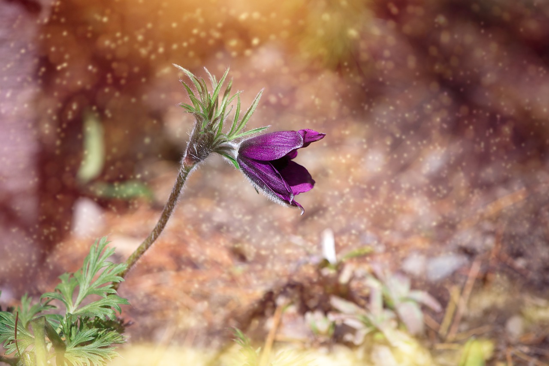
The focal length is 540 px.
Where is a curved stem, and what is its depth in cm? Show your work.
Pixel: (163, 217)
Edges: (116, 288), (194, 160)
Size in the image = √((194 - 116)² + (288 - 160)²) = 150 px
Physical size ≈ 7.3 cm
Depth = focal length · physical size / size in the image = 540 · 7.3 / 150 = 26.3 cm
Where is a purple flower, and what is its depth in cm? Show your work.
Pixel: (278, 164)
Edges: (257, 136), (303, 211)
Size in the image = √((303 - 257)² + (211 - 136)²) = 88 px
Physical size ≈ 4.0 cm
Depth = focal length · physical size / size in the image = 540 · 4.0 / 88 = 24.5 cm
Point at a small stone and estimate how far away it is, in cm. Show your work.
Pixel: (444, 266)
Edges: (427, 274), (466, 256)
Size in the image = √((466 - 427)² + (274 - 256)²) = 43 px
Physical size ≈ 3.1 cm
Depth = focal length · physical size / size in the image = 540 · 3.1 / 43 = 38.9 cm
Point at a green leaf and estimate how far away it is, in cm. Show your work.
Pixel: (92, 283)
Edges: (70, 313), (113, 250)
Size in the image = √((113 - 70)² + (313 - 250)²) = 76 px
Physical size ≈ 3.8 cm
Depth = focal length · physical size / size in the image = 540 · 3.8 / 76 = 27.0 cm
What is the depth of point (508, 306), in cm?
37.8
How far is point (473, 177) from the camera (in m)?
0.43
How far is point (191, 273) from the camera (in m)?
0.38
